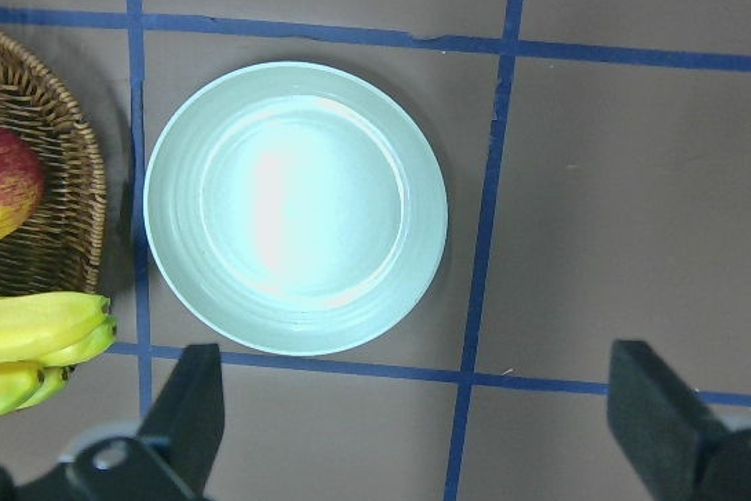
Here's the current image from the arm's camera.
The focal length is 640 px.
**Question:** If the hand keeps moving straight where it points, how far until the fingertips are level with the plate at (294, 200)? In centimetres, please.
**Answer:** 27.5 cm

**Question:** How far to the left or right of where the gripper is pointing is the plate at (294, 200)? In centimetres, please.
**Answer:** left 6.8 cm

